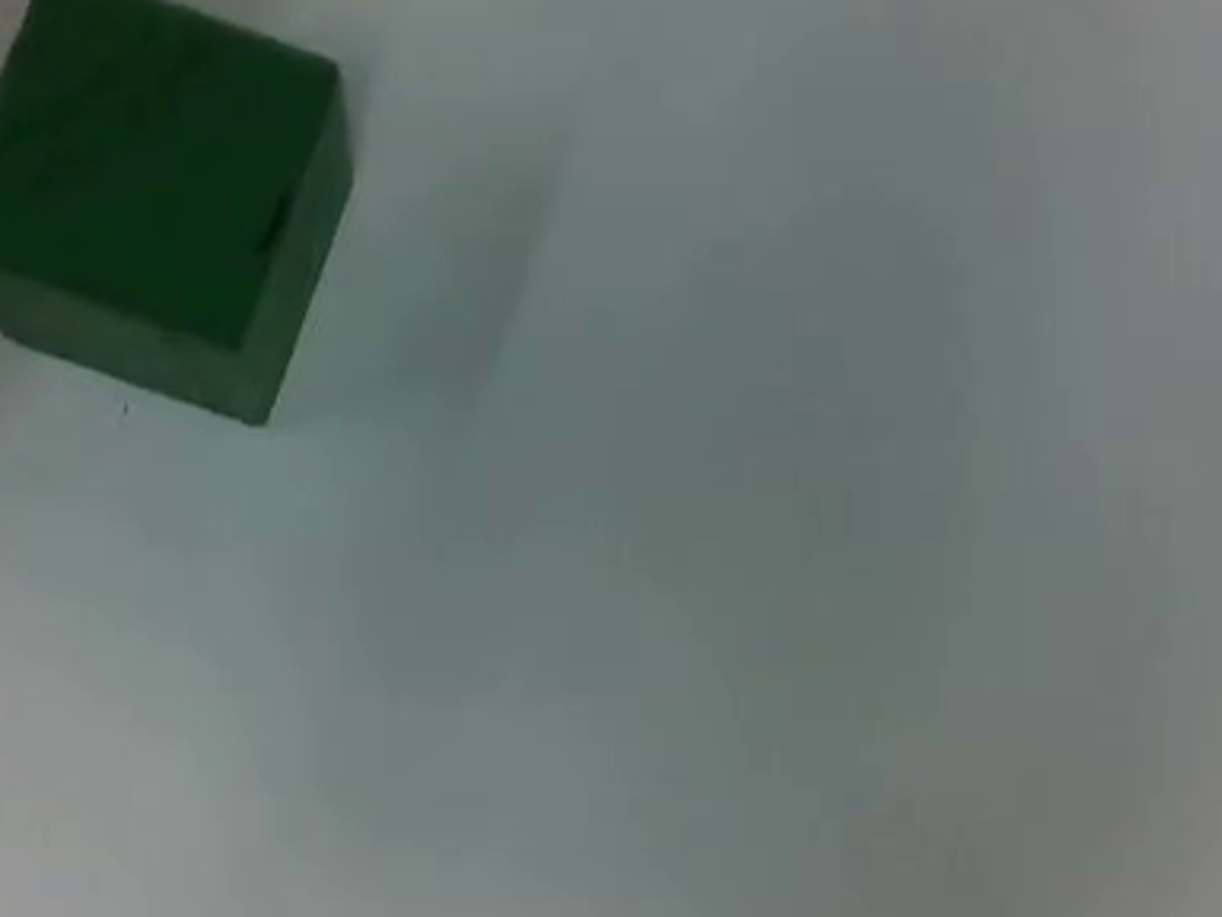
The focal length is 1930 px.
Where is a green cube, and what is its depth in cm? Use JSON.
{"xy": [147, 186], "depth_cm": 29.9}
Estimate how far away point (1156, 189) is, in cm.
35.9
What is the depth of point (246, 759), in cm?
33.4
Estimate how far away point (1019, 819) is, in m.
0.340
